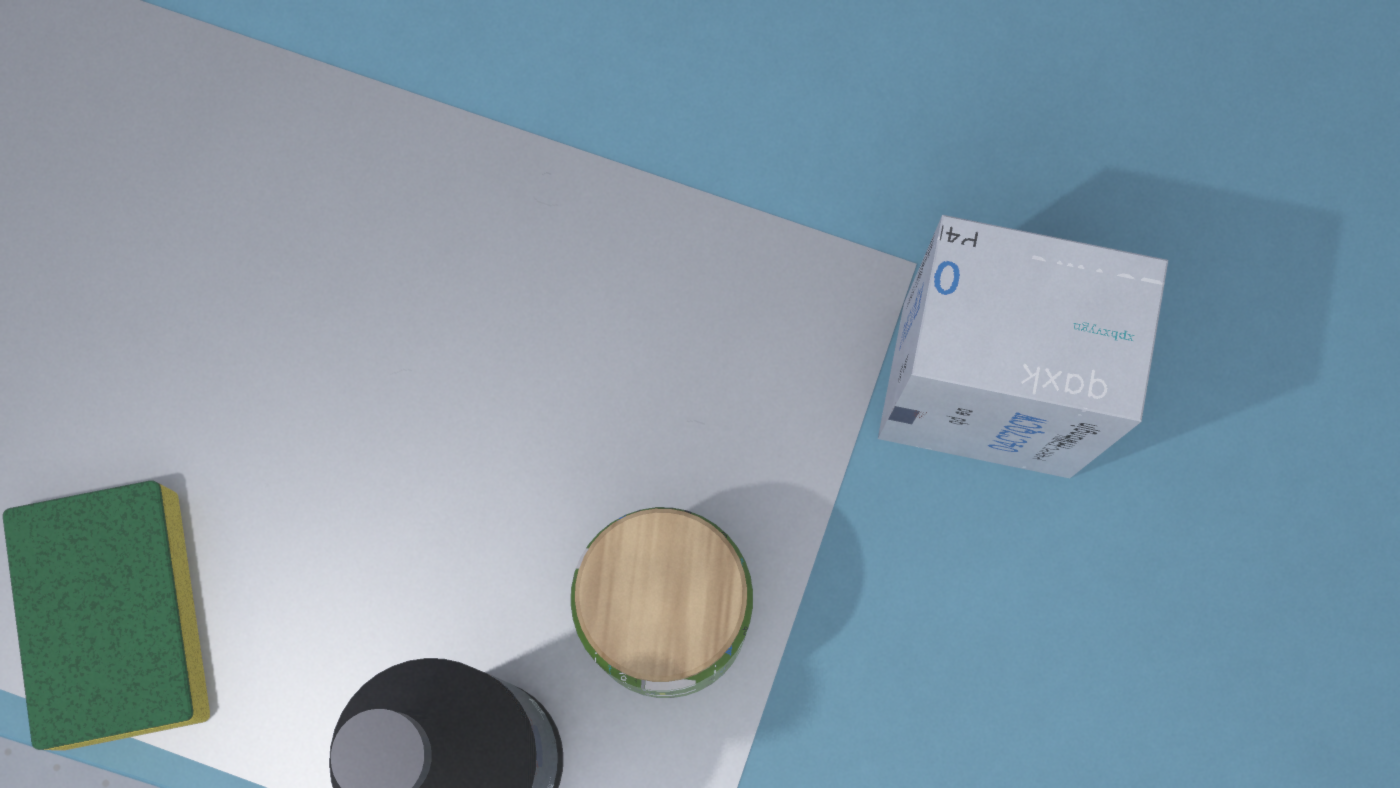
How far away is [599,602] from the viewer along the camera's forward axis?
79.5 cm

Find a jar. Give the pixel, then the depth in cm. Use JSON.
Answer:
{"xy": [662, 601], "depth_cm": 79.5}

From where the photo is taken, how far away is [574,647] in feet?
2.98

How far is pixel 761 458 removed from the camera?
0.93 m

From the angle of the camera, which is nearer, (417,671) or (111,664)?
(417,671)

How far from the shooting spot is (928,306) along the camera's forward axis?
0.78 meters

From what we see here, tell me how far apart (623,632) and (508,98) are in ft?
1.03

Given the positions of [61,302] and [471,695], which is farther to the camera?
[61,302]

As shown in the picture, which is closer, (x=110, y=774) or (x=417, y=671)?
(x=417, y=671)

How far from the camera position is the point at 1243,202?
3.132 feet

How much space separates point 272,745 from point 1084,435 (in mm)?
409

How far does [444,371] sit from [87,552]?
18.9 cm

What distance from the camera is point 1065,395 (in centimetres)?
77.6

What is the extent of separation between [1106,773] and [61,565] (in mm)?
504

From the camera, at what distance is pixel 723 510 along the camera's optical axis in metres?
0.92

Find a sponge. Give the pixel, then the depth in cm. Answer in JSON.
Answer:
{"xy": [105, 616], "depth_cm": 87.6}

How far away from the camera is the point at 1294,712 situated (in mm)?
905

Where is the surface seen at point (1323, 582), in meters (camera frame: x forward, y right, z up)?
(0.917, 0.304, -0.092)

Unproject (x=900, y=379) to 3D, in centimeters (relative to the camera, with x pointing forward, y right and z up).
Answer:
(84.6, 9.0, 0.7)
